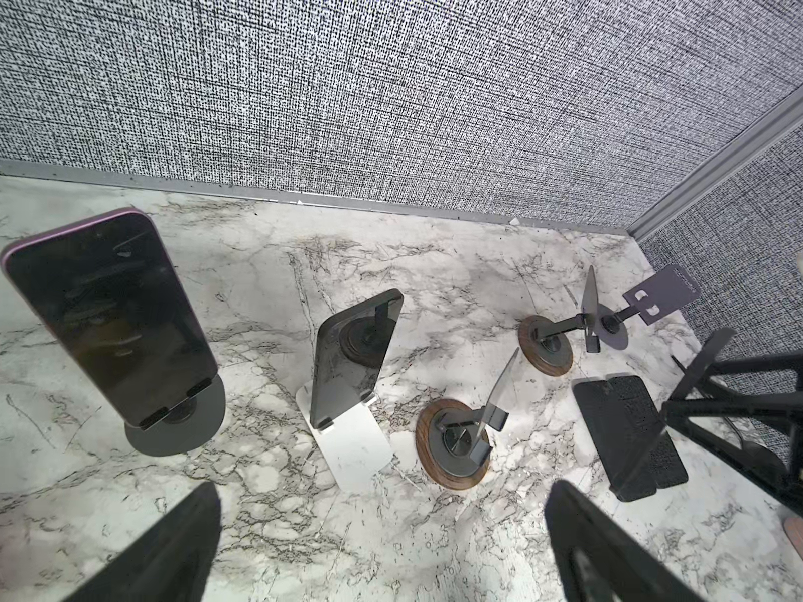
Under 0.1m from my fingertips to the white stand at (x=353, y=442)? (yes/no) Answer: No.
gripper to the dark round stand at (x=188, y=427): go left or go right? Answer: Left.
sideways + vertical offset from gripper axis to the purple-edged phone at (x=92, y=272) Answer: Left 0.164m and up 0.019m.
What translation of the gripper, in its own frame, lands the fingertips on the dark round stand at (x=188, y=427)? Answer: Left 0.179m, down 0.147m and forward 0.176m.
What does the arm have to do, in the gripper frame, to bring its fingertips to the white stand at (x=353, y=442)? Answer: Left 0.027m, down 0.186m and forward 0.194m.
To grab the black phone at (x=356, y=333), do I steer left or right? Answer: Left.
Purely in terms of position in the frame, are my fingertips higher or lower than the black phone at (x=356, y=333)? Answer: Lower.
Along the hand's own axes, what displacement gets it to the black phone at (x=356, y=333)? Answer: Left 0.016m, down 0.034m and forward 0.145m.
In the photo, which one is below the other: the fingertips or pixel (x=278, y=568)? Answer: Pixel (x=278, y=568).
